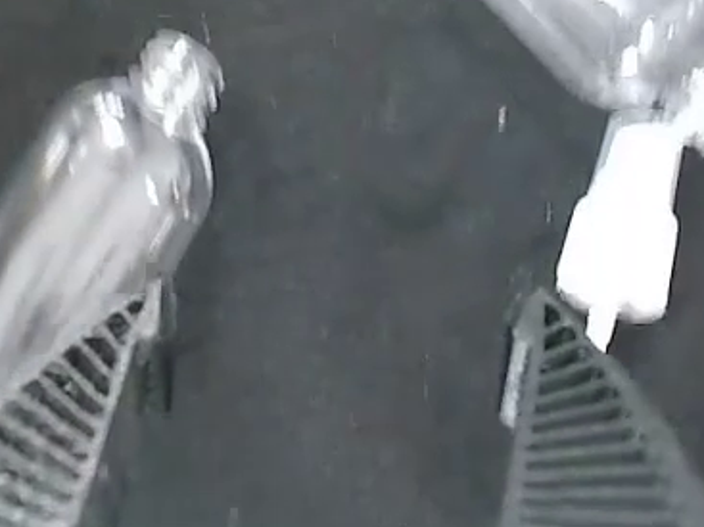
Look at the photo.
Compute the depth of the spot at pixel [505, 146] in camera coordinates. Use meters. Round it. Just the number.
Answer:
0.22
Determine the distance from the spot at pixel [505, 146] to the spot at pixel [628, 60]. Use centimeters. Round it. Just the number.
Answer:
3
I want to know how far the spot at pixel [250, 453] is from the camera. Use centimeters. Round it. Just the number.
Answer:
20
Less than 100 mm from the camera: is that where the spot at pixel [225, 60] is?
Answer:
No.
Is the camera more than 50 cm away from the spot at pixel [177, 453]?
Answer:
No.
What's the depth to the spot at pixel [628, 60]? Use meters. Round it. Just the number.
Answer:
0.21
